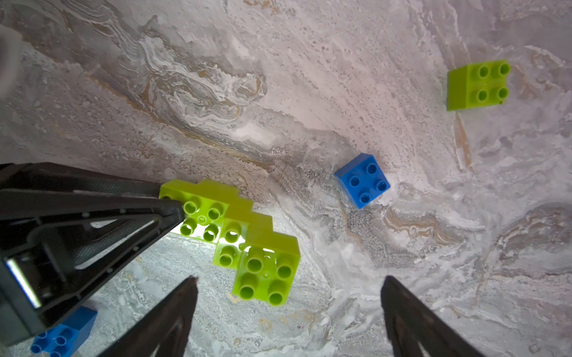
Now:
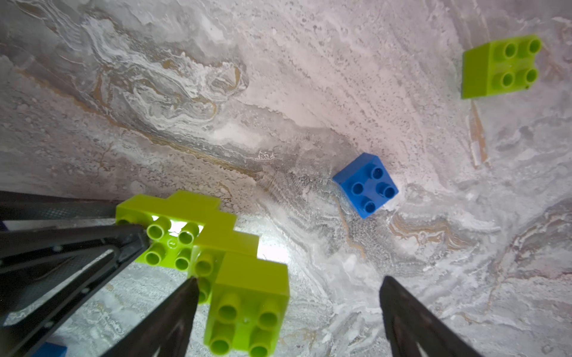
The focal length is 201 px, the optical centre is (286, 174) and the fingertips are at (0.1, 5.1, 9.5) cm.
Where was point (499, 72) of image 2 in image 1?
[475, 89]
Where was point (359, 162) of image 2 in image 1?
[357, 160]
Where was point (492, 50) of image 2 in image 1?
[469, 71]
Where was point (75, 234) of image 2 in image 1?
[135, 202]
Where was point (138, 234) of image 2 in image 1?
[177, 208]
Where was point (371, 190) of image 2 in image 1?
[366, 184]
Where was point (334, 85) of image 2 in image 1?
[337, 95]
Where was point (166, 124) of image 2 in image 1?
[198, 122]
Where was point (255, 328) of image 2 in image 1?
[273, 281]
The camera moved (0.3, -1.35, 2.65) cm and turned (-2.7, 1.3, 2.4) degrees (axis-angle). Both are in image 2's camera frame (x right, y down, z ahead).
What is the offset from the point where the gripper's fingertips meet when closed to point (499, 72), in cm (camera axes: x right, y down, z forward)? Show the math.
Match in image 1: (475, 89)
Lens distortion: small
With the camera's turn undone = (475, 89) rotated by (2.7, -1.3, -2.4) degrees = (467, 72)
Shift in x = 467 − 499 = -32 px
Pixels from centre = 467 − 286 = 181 px
Depth = (focal length × move right − pixels from centre × move ahead) / shift = (201 × 0.3 − 181 × 2.65) / (-32) = (60.3 − 479.65) / (-32) = -419.35 / (-32) = 13.1 cm
Right of the camera ≈ 13.9 cm
Down from the camera ≈ -6.2 cm
From the fingertips = (right, down, depth) − fingertips = (13.9, -6.2, 13.1) − (0.1, 5.1, 9.5) = (13.8, -11.3, 3.6) cm
Between the fingers? no
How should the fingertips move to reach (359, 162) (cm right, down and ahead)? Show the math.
Match in image 1: (357, 160)
Lens distortion: small
With the camera's turn undone = (357, 160) rotated by (2.7, -1.3, -2.4) degrees = (351, 148)
Shift in y = 148 − 162 = -14 px
Pixels from centre = 148 − 174 = -26 px
Depth = (focal length × move down − pixels from centre × move ahead) / shift = (201 × (-1.35) − (-26) × 2.65) / (-14) = (-271.35 − (-68.9)) / (-14) = -202.45 / (-14) = 14.5 cm
Right of the camera = (x − centre x) × depth / focal length = (359 − 286) × 14.5 / 201 = 5.3 cm
Down from the camera = (y − centre y) × depth / focal length = (162 − 174) × 14.5 / 201 = -0.9 cm
From the fingertips = (right, down, depth) − fingertips = (5.3, -0.9, 14.5) − (0.1, 5.1, 9.5) = (5.2, -6.0, 5.0) cm
Between the fingers? no
